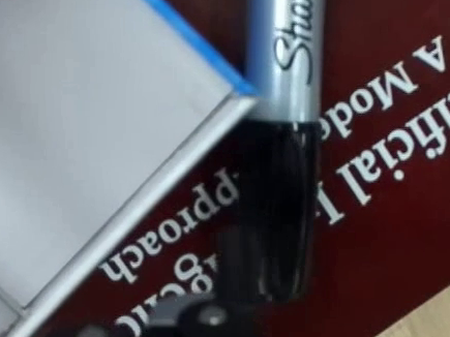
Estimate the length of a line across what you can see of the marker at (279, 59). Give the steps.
Real span ≈ 2.0 cm
Edge pixels: (246, 57), (321, 63)
Apparent span = √((321 - 246)² + (63 - 57)²) = 75 px
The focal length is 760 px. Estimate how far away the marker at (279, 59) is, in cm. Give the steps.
Depth = focal length × real span / apparent span = 760 × 2.0 / 75 = 20.3 cm
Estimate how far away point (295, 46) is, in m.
0.20
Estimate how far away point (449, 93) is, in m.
0.22
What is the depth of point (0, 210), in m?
0.22
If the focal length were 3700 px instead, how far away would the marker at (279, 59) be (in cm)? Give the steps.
Depth = focal length × real span / apparent span = 3700 × 2.0 / 75 = 98.7 cm
